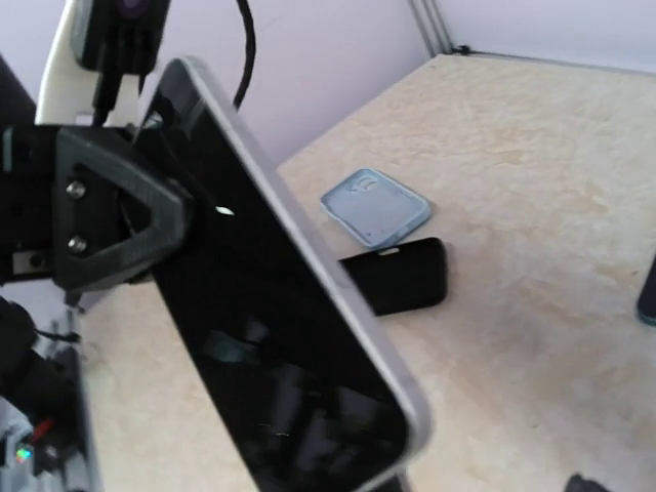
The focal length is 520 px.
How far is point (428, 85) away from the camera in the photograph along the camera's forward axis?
74.9cm

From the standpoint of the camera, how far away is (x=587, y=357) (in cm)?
31.4

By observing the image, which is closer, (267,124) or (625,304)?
(625,304)

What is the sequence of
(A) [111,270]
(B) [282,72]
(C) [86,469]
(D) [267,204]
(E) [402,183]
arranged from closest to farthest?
(D) [267,204]
(A) [111,270]
(C) [86,469]
(E) [402,183]
(B) [282,72]

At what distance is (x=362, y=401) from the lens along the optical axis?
11.5 centimetres

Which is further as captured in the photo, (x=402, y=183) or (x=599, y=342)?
(x=402, y=183)

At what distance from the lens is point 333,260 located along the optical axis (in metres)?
0.125

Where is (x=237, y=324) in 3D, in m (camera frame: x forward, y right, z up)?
(0.146, -0.024, -0.022)

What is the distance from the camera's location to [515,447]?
11.54 inches

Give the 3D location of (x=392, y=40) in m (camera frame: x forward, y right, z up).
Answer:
(0.830, 0.115, 0.341)

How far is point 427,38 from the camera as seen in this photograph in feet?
2.774

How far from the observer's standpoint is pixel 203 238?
155mm

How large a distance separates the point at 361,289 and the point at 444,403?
14.8 centimetres

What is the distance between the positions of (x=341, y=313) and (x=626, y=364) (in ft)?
0.871

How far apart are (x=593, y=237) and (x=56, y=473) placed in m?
0.540

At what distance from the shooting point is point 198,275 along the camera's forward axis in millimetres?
158

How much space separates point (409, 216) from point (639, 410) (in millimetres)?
292

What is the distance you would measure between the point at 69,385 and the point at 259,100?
0.477 meters

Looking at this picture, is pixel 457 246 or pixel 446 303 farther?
pixel 457 246

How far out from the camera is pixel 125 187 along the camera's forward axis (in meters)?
0.169

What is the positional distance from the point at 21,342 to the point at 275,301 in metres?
0.469

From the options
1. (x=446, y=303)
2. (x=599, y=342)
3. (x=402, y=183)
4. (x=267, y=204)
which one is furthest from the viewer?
(x=402, y=183)

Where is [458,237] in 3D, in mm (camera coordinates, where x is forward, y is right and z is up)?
(464, 123, 8)
